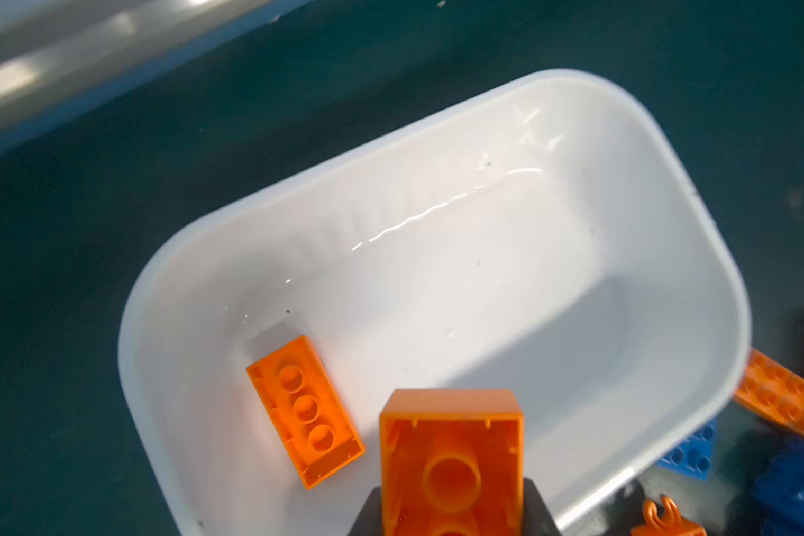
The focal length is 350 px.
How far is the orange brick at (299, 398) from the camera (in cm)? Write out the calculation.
True size ≈ 6.2 cm
Edges: (275, 351), (337, 470)
Size in the image = √((337 - 275)² + (470 - 351)²) = 134 px
Distance = focal length · true size / size in the image = 350 · 6.2 / 134 = 16.2 cm
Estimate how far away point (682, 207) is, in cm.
16.5
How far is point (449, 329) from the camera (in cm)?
20.3
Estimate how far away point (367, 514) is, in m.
0.081
